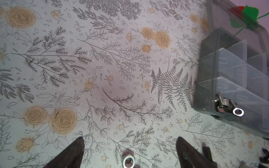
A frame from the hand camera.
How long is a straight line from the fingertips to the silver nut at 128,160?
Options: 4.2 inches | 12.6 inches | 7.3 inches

4.2 inches

